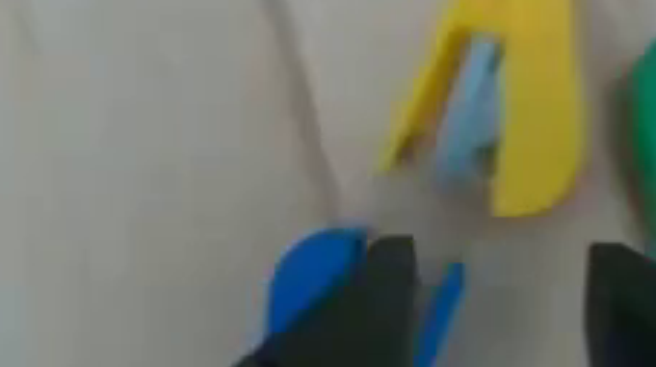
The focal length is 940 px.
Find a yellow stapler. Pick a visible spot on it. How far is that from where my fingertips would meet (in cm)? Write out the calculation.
Where the fingertips would meet: at (507, 276), depth ≈ 10.9 cm
Yellow stapler: at (492, 111), depth ≈ 13.0 cm
Ahead = object depth − fingertip depth = 13.0 − 10.9 = 2.1 cm
Right of the fingertips ≈ 0.0 cm
Down from the fingertips ≈ -1.9 cm
Straight-line distance = √(ahead² + right² + down²) = √(2.1² + 0.0² + (-1.9)²) = 2.8 cm
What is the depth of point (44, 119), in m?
0.16
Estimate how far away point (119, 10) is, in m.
0.15
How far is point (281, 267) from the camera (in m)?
0.14
